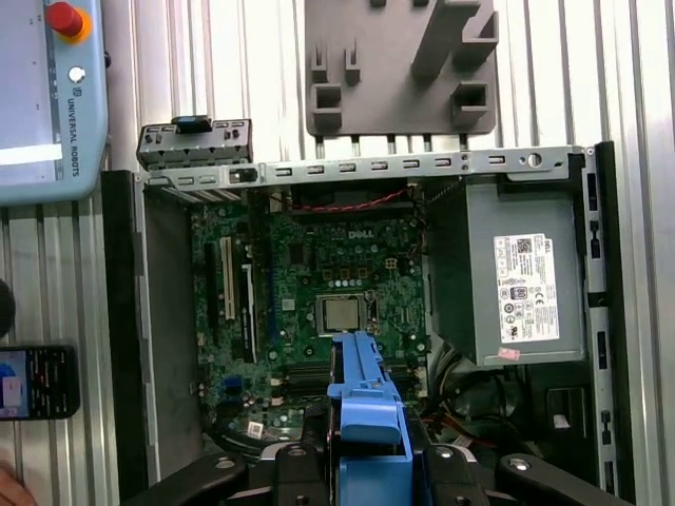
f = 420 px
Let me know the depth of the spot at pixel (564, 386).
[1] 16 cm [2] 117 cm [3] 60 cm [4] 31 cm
[4]
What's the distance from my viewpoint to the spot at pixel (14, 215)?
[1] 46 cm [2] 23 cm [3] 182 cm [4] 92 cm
[1]
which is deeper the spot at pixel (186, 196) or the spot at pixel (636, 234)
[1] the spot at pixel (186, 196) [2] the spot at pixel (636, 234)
[2]
